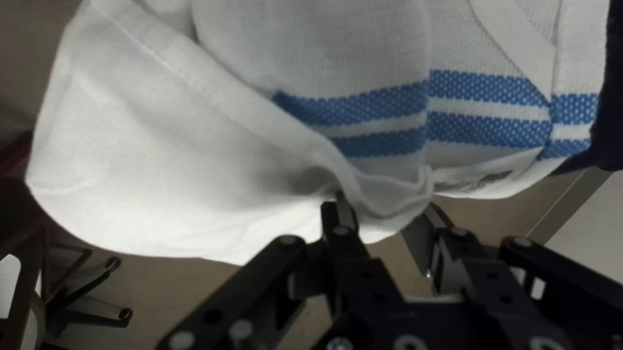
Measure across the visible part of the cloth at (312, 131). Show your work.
Physical size ≈ 21.1 cm
Edges: (35, 131), (587, 131)
Size in pixels = 587 − 35 = 552 px
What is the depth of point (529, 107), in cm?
11.8
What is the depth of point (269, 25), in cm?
11.6
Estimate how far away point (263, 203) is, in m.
0.15
